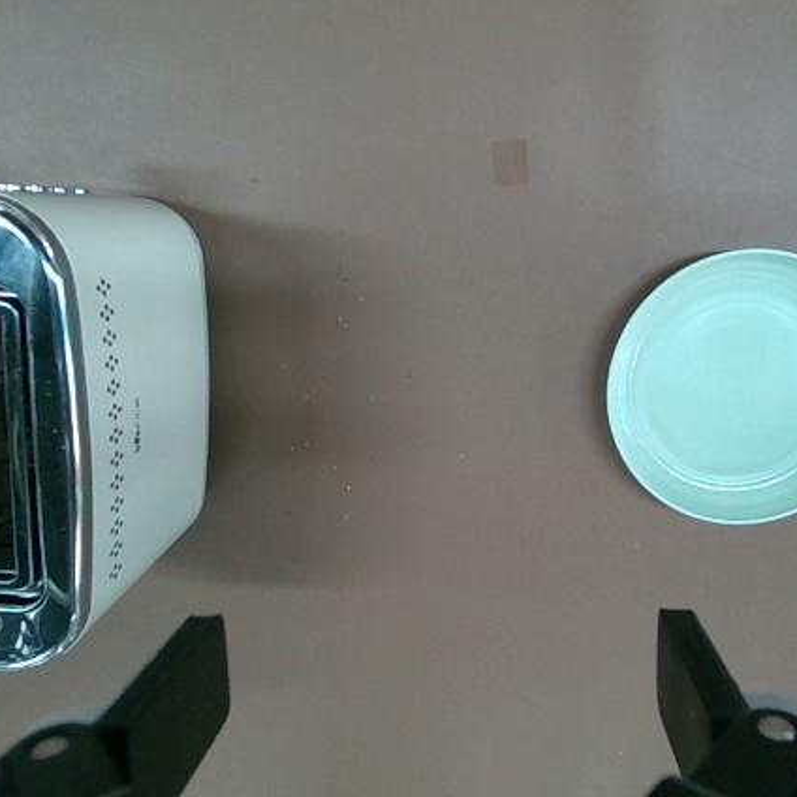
Which way should you move, and how far in each direction, so you point directly at the toaster? -> 19.9 cm to the left / 6.4 cm up
Tell me the distance from the viewpoint to the toaster. -> 33.8 cm
Estimate the gripper-frame move that brings the fingertips to the mint-green plate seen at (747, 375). -> 19.3 cm to the right / 1.5 cm up / 36.3 cm forward
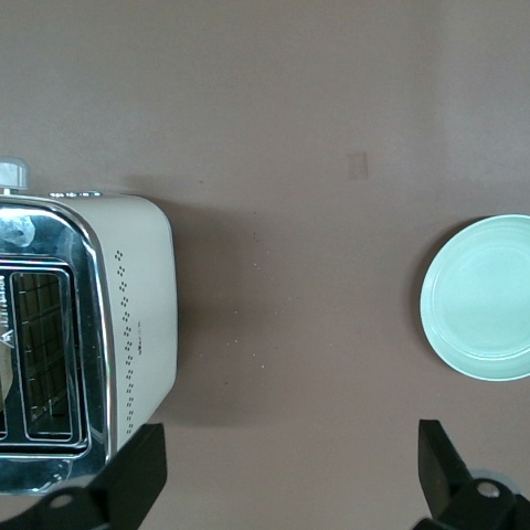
Which way should you move, and how far in each direction, so you point directly at the toaster? -> 18.1 cm to the left / 1.4 cm up
Tell me the distance from the viewpoint to the toaster. -> 32.4 cm
Estimate the gripper-frame move that brings the fingertips to the mint-green plate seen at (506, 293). -> 23.0 cm to the right / 0.4 cm up / 34.6 cm forward
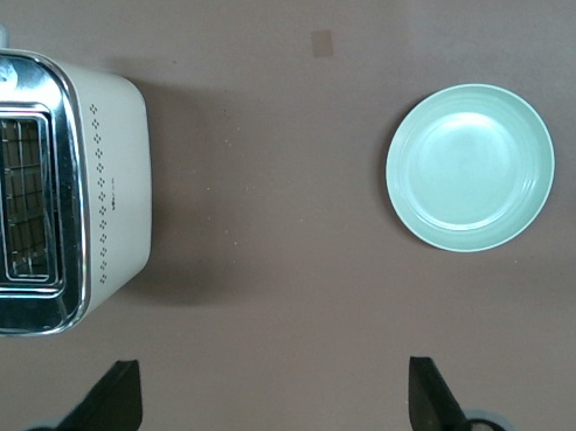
Which way should you move, and how far in each direction, so you point directly at the toaster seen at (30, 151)? -> 24.2 cm to the left / 8.3 cm up
Tell me the distance from the viewpoint to the mint-green plate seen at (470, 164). -> 54.8 cm
